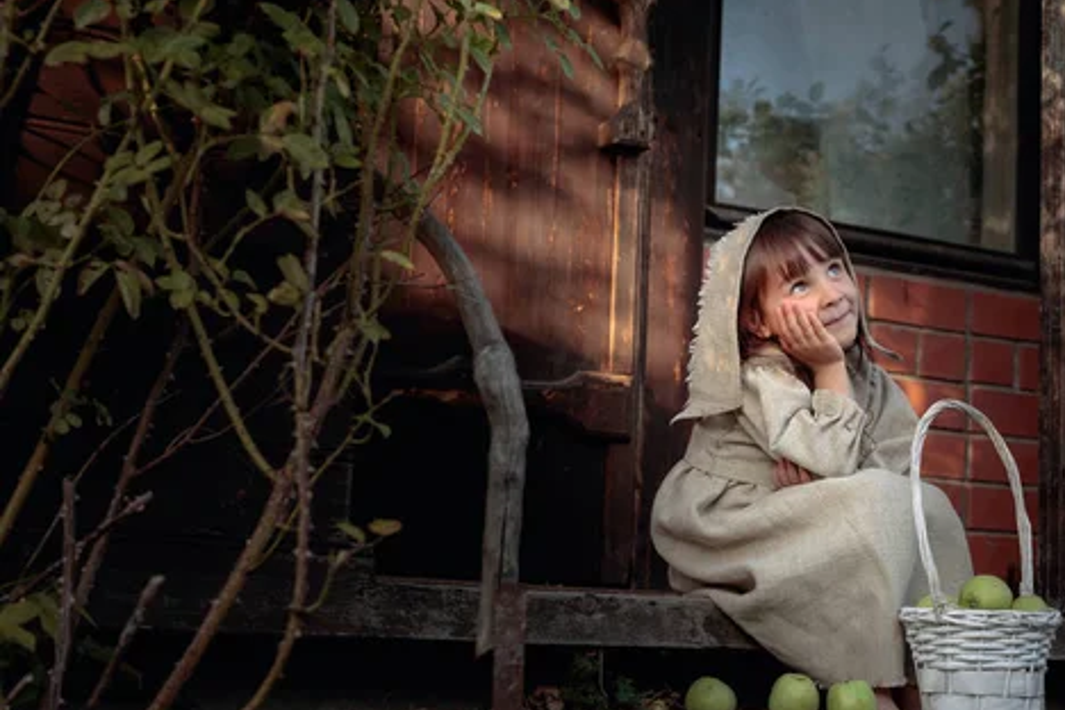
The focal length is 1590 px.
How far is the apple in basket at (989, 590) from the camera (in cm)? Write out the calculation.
Edges: (959, 592), (1014, 596)
Physical span ≈ 11.7 cm
Apparent span = √((1014 − 959)² + (596 − 592)²) = 55 px
Distance from the camera = focal length × physical span ÷ apparent span = 1590 × 11.7 ÷ 55 = 338.2 cm
